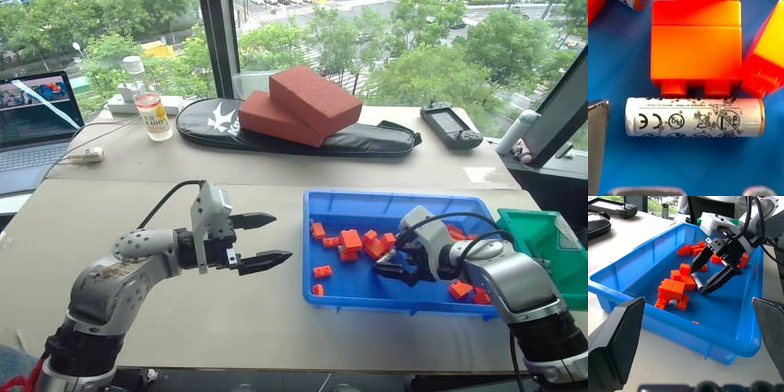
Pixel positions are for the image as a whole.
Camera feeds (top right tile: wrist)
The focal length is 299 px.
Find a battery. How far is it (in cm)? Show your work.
Position in the image: (696, 117)
Edges: (625, 117), (764, 118)
Size in the image = √((764 − 625)² + (118 − 117)²) = 139 px
Physical size ≈ 4.7 cm
Depth = focal length × physical size / size in the image = 299 × 4.7 / 139 = 10.1 cm
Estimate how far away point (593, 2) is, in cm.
11.1
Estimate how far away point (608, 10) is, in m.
0.120
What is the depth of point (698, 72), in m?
0.102
